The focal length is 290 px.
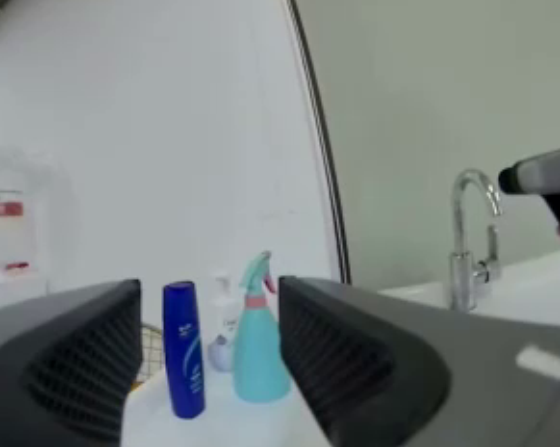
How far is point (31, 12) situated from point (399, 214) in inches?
81.16

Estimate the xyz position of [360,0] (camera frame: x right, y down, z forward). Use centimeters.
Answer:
(28.6, -65.5, 72.9)

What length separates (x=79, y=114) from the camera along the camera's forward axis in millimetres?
852

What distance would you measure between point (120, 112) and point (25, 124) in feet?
2.227

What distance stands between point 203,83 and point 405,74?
57.2cm

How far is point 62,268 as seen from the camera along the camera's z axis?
91.1 cm

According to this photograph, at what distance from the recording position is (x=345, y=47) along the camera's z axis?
761 mm

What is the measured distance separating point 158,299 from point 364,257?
22.55 inches

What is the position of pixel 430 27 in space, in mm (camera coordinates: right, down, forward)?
(465, -522, 694)

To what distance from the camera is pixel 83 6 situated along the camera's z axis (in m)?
0.836

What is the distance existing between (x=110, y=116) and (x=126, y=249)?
45.0cm

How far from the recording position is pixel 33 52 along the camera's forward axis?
0.948 meters

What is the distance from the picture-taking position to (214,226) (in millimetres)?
734

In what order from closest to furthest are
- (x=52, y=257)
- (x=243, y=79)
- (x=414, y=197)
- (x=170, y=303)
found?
(x=170, y=303)
(x=243, y=79)
(x=414, y=197)
(x=52, y=257)

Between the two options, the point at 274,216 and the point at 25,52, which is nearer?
the point at 274,216

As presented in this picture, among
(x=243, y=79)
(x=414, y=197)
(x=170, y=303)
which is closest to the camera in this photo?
(x=170, y=303)

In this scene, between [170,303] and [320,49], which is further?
[320,49]

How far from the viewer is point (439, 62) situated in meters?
0.704

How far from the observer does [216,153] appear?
0.718 meters

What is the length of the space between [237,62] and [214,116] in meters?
0.161

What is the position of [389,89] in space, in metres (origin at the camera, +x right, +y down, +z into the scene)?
(0.319, -0.351, 0.747)

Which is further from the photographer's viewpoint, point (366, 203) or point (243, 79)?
point (366, 203)

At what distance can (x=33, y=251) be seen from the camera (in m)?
0.910
